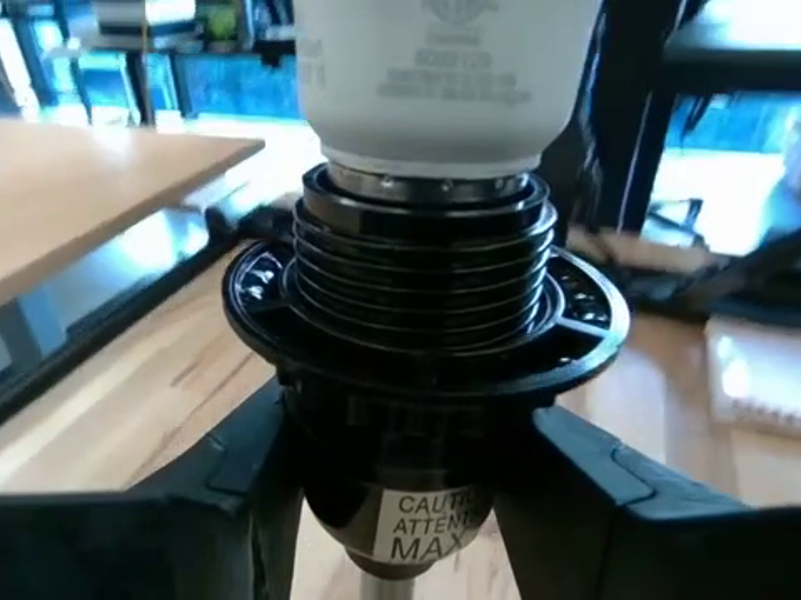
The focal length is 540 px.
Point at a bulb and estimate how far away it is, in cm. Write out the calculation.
Location: (441, 77)
Endpoints: (299, 90), (576, 90)
Span in pixels = 576 - 299 = 277 px
Real span ≈ 3.6 cm
Depth = focal length · real span / span in pixels = 540 · 3.6 / 277 = 7.0 cm
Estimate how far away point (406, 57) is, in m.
0.06
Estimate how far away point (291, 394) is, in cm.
8.6
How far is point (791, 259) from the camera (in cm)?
45.4
